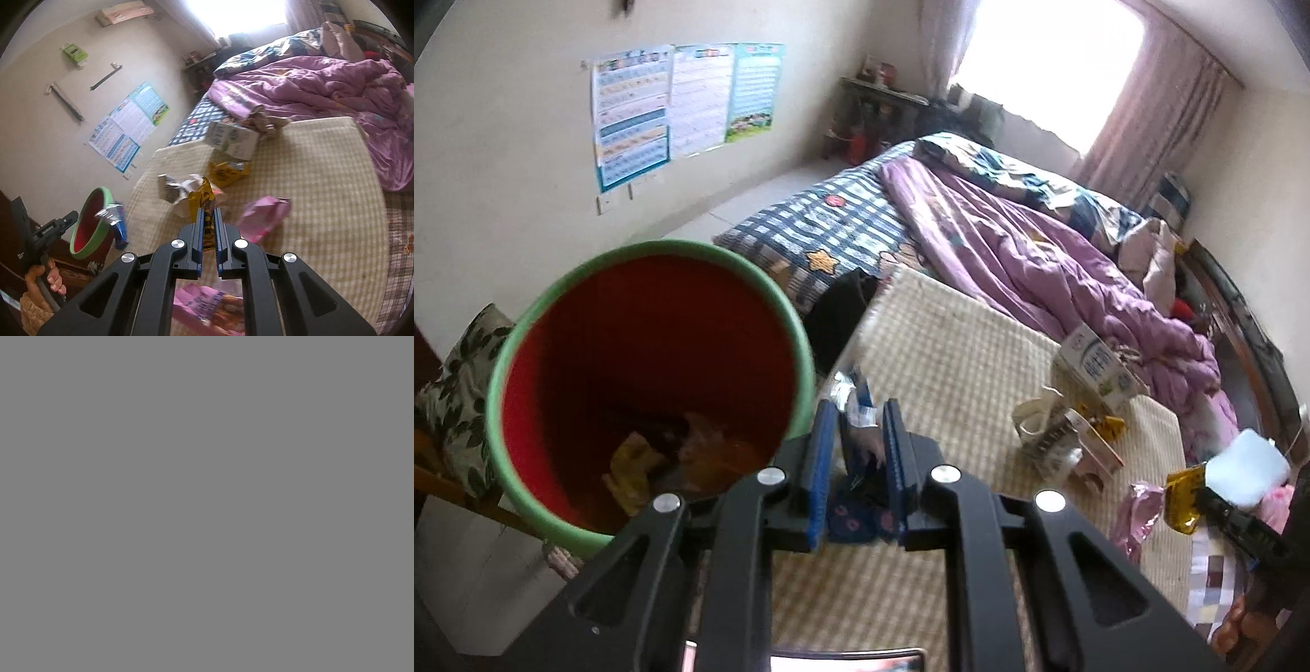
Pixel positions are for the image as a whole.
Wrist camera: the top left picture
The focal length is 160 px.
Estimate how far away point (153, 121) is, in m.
1.943
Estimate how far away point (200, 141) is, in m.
0.396
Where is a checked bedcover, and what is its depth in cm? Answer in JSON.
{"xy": [310, 181], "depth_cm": 20.1}
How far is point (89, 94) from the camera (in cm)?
118.7
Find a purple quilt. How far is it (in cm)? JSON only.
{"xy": [323, 85], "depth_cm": 59.1}
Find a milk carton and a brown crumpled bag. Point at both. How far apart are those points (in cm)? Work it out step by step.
Milk carton: pixel (233, 141), depth ≈ 26.5 cm
Brown crumpled bag: pixel (266, 121), depth ≈ 27.2 cm
Offset in the image plane ≈ 8.0 cm
Depth offset = 27.2 - 26.5 = 0.7 cm
Straight-line distance = √(offset in the image plane² + depth offset²) = √(8.0² + 0.7²) = 8.0 cm
